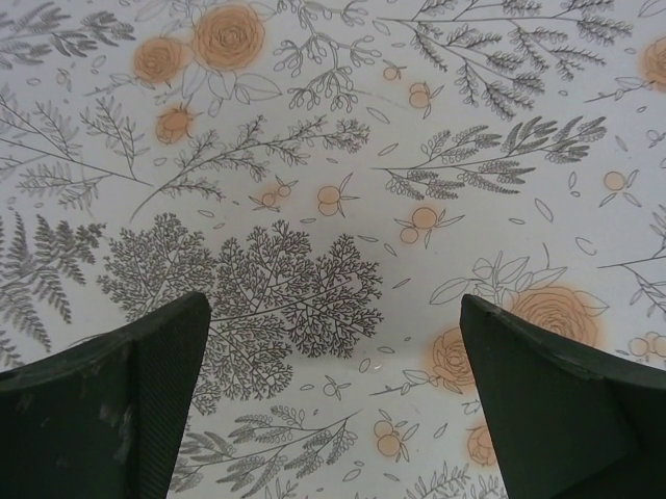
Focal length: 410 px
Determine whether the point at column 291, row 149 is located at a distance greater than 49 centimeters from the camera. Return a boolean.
false
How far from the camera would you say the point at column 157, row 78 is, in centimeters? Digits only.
22.1
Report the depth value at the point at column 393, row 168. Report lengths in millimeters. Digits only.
202
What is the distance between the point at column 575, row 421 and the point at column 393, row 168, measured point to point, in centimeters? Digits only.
14.6
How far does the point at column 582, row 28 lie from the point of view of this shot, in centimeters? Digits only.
19.9
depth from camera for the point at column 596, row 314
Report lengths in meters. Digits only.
0.184
